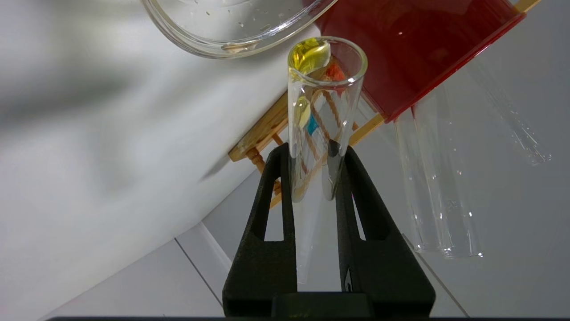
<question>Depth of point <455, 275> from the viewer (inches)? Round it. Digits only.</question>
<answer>19</answer>
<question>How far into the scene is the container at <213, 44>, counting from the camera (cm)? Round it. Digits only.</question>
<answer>9</answer>
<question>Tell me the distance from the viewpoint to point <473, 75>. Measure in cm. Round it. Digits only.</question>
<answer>41</answer>
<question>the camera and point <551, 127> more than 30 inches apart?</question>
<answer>no</answer>
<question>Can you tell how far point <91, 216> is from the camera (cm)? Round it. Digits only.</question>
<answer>23</answer>
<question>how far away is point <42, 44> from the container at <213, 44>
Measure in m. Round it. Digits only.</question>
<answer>0.06</answer>
